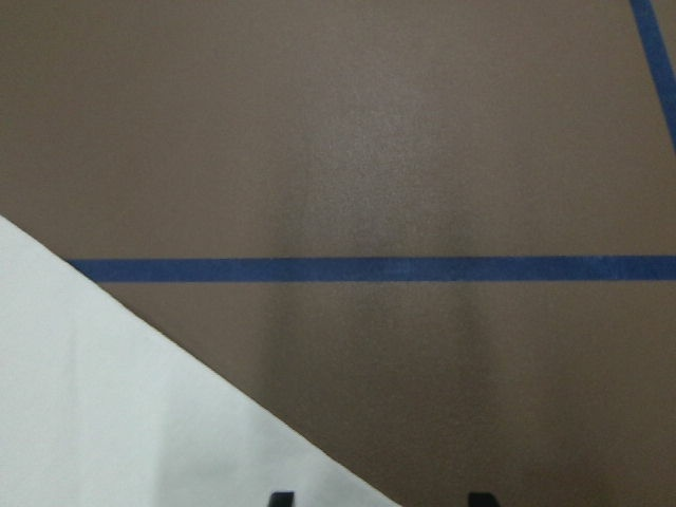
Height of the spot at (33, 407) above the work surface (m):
0.00
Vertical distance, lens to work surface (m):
0.18
